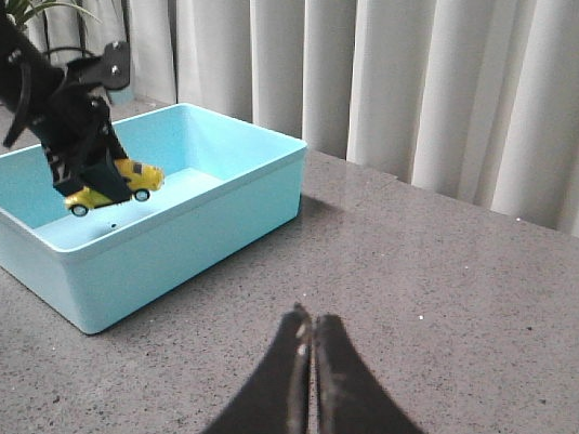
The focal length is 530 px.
Operator: What's the range from the camera to the spot at [227, 191]? Roughly is fine. Tell me briefly.
Robot: It's about 55 cm away.
Operator: How far is the spot at [236, 315] to the spot at [20, 376]? Roughly is fine. Tell me briefly.
Robot: 19 cm or so.
Operator: How far is the spot at [483, 424] from where the picture was taken? Roughly is fine. Tell me briefly.
Robot: It's 41 cm away.
Operator: Between the spot at [227, 191] and the spot at [202, 130], what's the distance? Roughly is fine. Tell me briefly.
Robot: ~22 cm
Operator: The spot at [202, 130] is how far from the camera? Roughly is fine. Tell me briefly.
Robot: 74 cm, roughly.
Operator: Please report the distance between the lens and the spot at [236, 315]. Roughly is fine. Tell me briefly.
Robot: Close to 52 cm.
